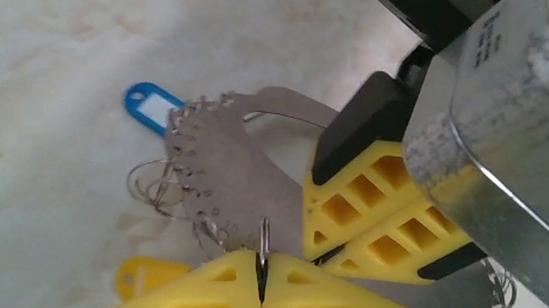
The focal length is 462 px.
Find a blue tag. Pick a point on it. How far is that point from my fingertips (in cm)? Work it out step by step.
Where the fingertips would meet: at (262, 279), depth ≈ 9.4 cm
Blue tag: at (150, 108), depth ≈ 24.0 cm
Forward = object depth − fingertip depth = 24.0 − 9.4 = 14.6 cm
Right of the fingertips ≈ -5.7 cm
Down from the fingertips ≈ -3.6 cm
Straight-line distance = √(forward² + right² + down²) = √(14.6² + (-5.7)² + (-3.6)²) = 16.1 cm
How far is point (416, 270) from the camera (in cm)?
13.8
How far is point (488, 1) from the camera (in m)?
0.107
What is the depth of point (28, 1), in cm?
26.3
